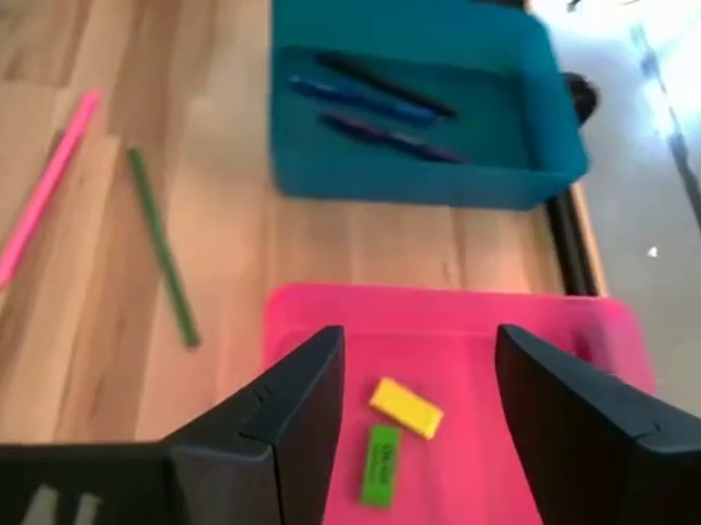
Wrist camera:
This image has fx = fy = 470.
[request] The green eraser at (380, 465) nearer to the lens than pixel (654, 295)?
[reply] Yes
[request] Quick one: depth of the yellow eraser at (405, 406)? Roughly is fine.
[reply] Around 0.32 m
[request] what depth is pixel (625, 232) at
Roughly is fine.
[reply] Around 1.63 m
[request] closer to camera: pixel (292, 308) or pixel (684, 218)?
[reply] Pixel (292, 308)
